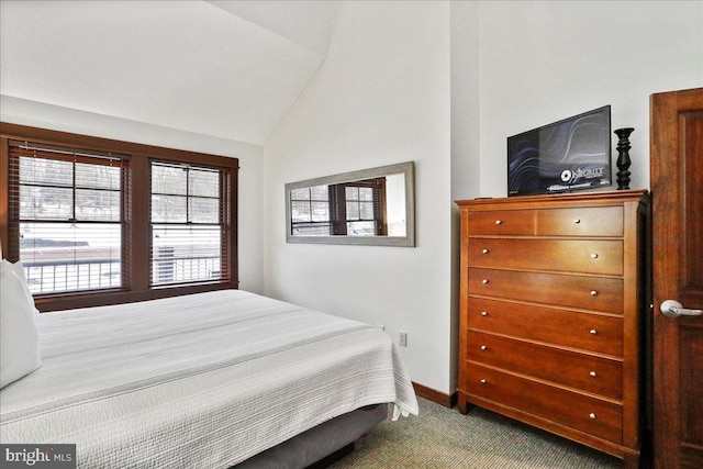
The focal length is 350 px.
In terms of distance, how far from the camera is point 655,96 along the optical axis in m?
1.71

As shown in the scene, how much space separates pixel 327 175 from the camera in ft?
11.8

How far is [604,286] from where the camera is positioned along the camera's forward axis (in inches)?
73.3

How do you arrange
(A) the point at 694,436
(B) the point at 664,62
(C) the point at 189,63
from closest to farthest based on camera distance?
(A) the point at 694,436 → (B) the point at 664,62 → (C) the point at 189,63

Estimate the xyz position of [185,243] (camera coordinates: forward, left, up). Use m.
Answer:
(4.01, 1.91, -0.10)

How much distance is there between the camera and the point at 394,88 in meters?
2.98

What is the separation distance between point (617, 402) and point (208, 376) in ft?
6.60

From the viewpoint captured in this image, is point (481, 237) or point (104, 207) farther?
point (104, 207)

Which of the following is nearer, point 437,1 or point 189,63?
point 437,1

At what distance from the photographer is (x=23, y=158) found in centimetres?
310

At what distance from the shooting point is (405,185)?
2861mm

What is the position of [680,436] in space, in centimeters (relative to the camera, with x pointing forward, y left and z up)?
(168, -158, -97)

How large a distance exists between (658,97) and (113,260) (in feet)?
14.6

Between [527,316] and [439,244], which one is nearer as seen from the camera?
[527,316]

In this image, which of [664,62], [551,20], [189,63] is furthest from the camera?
[189,63]

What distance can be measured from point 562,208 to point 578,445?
1.42m

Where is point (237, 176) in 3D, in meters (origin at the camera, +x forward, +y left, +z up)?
(4.35, 1.41, 0.72)

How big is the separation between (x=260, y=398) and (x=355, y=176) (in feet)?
7.38

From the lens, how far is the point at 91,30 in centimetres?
268

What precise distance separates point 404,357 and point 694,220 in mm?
2041

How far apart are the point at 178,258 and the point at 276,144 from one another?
176 cm

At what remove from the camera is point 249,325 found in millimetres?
2080

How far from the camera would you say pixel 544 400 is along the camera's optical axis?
2.05 m
